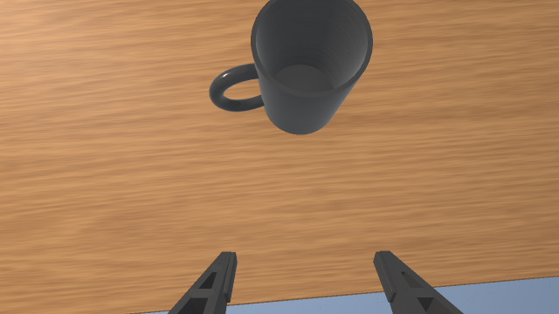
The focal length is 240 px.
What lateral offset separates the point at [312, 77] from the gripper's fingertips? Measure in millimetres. Right 18 millimetres
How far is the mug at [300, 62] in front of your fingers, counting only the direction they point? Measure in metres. Around 0.162 metres
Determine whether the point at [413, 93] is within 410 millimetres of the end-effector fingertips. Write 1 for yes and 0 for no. 1
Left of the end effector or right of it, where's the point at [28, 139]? Left
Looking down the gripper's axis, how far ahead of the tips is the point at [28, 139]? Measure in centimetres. Around 12.5 centimetres
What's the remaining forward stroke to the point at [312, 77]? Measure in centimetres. Around 15.8 centimetres
